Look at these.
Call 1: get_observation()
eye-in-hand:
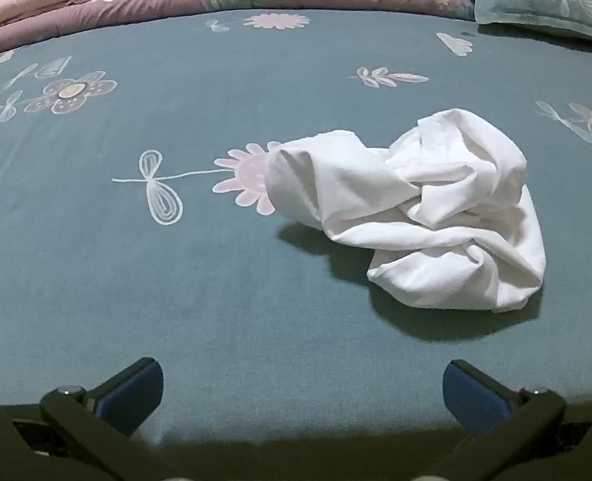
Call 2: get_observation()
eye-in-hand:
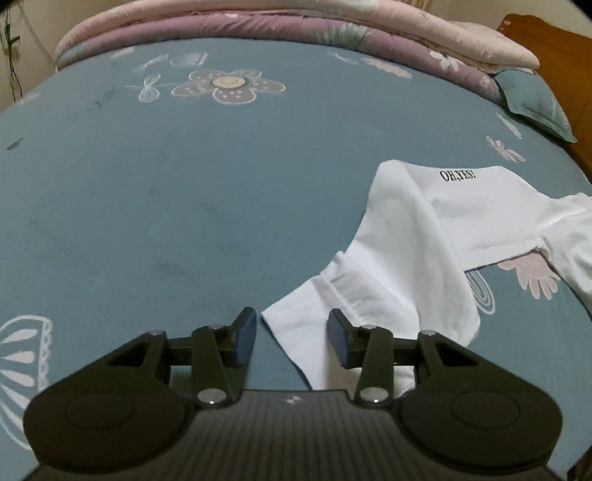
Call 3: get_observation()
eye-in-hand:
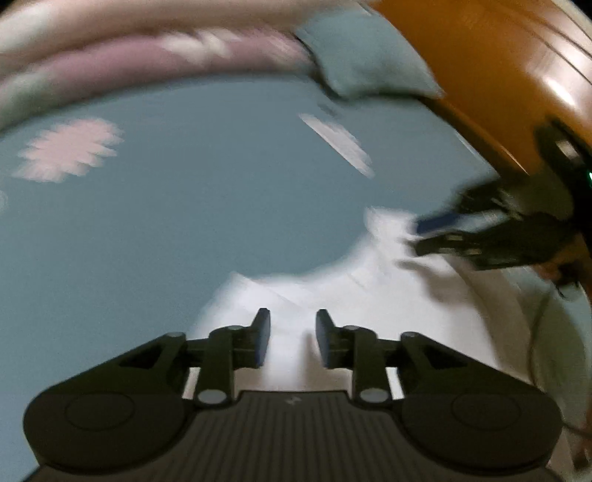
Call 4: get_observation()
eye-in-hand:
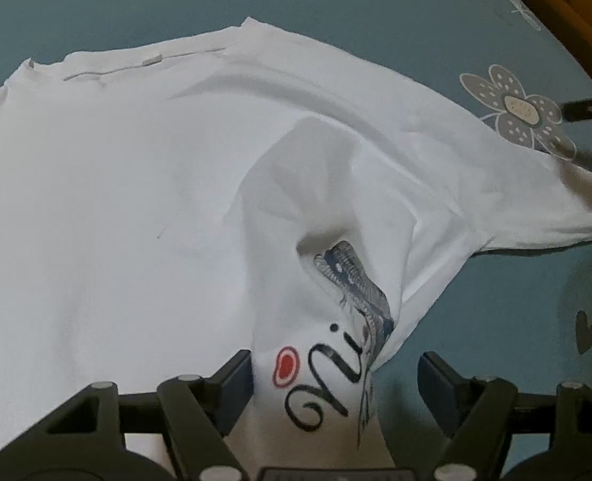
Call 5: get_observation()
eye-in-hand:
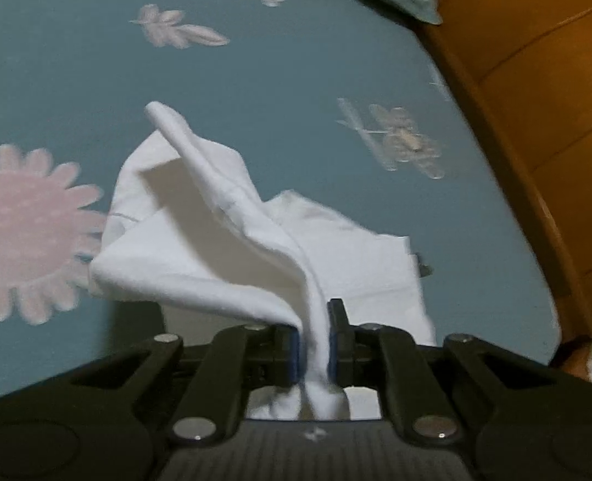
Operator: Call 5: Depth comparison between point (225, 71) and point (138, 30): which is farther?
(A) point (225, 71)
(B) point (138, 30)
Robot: (A) point (225, 71)
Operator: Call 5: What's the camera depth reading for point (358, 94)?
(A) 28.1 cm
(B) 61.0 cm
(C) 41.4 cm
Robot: (B) 61.0 cm
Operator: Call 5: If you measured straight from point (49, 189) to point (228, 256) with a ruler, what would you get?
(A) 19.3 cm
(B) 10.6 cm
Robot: (A) 19.3 cm
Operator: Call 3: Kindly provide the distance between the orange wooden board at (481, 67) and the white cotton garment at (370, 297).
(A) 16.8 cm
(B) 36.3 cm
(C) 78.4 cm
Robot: (C) 78.4 cm
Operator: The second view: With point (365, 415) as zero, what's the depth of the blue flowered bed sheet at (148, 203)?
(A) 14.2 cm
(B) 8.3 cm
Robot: (A) 14.2 cm
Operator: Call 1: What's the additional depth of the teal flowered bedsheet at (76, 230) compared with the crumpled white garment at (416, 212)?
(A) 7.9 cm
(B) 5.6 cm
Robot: (A) 7.9 cm
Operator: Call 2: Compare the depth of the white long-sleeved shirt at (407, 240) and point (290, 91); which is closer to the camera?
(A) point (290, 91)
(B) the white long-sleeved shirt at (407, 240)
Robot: (B) the white long-sleeved shirt at (407, 240)
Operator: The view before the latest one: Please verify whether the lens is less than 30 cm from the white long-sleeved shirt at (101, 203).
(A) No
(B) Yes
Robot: (B) Yes
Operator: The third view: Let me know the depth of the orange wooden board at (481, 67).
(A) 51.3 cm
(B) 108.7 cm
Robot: (A) 51.3 cm
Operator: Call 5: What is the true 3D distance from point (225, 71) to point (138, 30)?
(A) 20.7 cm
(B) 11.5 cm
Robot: (B) 11.5 cm
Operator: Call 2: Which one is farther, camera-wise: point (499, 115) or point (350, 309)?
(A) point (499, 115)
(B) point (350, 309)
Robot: (A) point (499, 115)
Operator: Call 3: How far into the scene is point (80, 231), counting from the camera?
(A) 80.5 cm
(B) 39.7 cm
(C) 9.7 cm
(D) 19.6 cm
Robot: (D) 19.6 cm
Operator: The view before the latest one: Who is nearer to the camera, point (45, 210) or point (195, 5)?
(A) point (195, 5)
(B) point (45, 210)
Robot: (B) point (45, 210)
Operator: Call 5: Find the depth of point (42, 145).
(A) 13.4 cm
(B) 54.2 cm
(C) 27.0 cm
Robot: (C) 27.0 cm
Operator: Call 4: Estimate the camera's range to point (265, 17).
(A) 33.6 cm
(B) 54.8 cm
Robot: (A) 33.6 cm
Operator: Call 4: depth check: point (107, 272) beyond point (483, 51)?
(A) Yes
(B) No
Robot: (B) No
